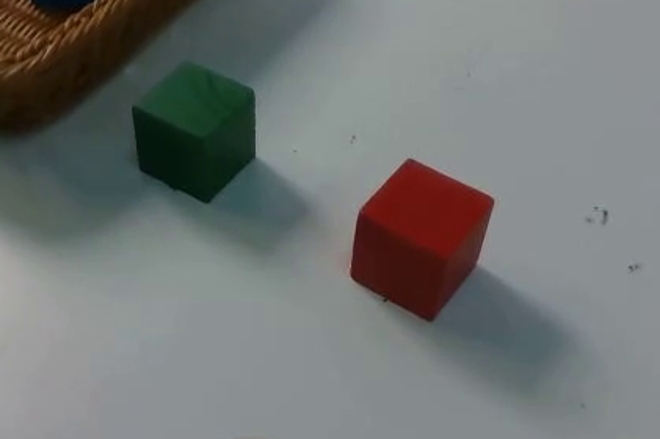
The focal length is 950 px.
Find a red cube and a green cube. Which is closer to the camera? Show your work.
Red cube: at (422, 228), depth ≈ 46.2 cm
Green cube: at (195, 121), depth ≈ 51.5 cm
Compare the depths: 46.2 < 51.5
Closer: red cube
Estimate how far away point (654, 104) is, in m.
0.595
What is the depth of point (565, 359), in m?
0.472
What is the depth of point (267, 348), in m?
0.479
